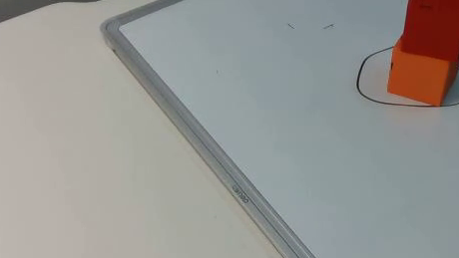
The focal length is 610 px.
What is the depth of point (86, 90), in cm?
60.0
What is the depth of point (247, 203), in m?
0.495
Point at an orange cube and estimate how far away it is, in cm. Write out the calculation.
Pixel: (419, 78)
Endpoints: (391, 64), (449, 88)
Apparent size = √((449 − 391)² + (88 − 64)²) = 63 px
Actual size ≈ 5.5 cm
Distance from the camera = focal length × actual size / apparent size = 610 × 5.5 / 63 = 53.3 cm
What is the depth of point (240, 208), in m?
0.493
